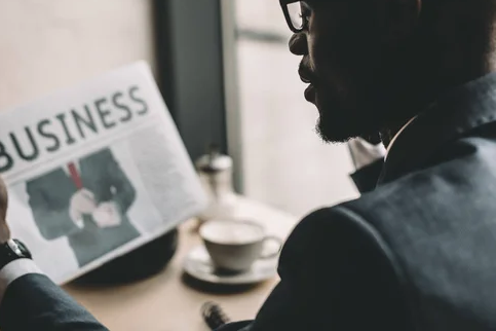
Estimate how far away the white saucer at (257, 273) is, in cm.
113.1
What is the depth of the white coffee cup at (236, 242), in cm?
112.4
